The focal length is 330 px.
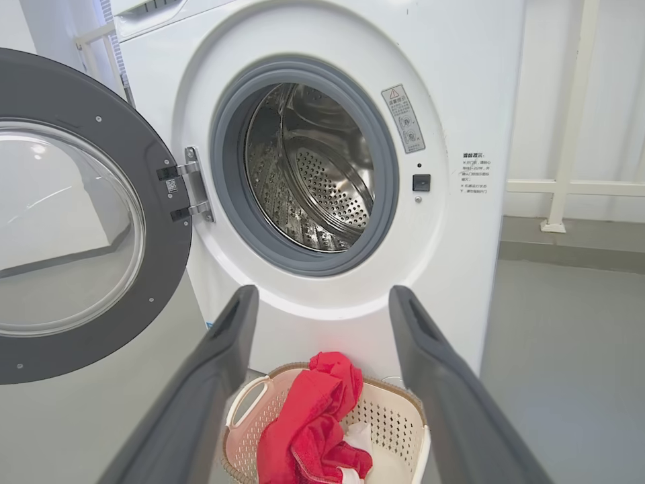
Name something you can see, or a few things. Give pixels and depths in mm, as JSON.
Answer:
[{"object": "white rail", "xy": [622, 187], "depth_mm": 882}, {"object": "basket", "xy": [401, 424], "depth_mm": 495}]

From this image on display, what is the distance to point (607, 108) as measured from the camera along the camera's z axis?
0.855 meters

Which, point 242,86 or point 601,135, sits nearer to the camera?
point 242,86

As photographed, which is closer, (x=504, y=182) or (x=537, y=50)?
(x=504, y=182)

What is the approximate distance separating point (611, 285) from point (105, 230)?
3.794ft

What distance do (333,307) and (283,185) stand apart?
379 millimetres

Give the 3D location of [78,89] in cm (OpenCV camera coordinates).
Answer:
(-31.6, -19.9, 40.8)

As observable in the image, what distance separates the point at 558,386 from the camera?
0.617 metres

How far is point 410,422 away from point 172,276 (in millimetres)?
438

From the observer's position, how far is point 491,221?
1.200 ft

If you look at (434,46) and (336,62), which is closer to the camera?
(434,46)

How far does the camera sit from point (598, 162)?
91.2 centimetres

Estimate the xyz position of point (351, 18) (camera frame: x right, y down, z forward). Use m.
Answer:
(0.031, -0.241, 0.352)

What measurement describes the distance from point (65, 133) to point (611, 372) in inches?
39.22

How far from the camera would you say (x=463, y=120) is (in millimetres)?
339

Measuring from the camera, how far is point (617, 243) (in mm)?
912

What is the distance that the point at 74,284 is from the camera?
0.437 metres

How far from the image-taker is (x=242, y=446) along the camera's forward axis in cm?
47.1
